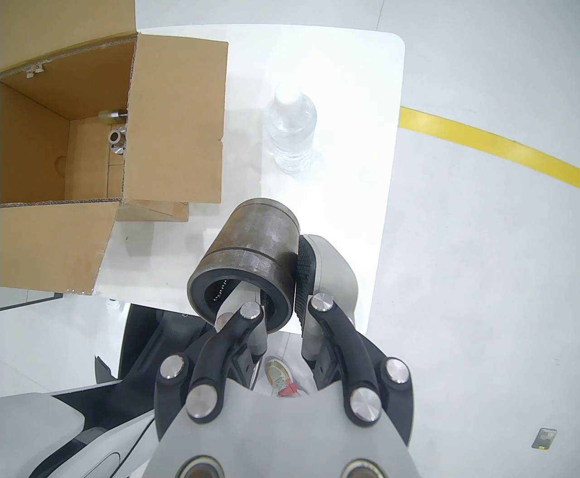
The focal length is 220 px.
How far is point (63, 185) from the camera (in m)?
0.459
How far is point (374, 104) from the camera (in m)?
0.408
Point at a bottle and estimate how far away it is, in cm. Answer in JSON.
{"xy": [292, 129], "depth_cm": 26.9}
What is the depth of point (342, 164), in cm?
41.1
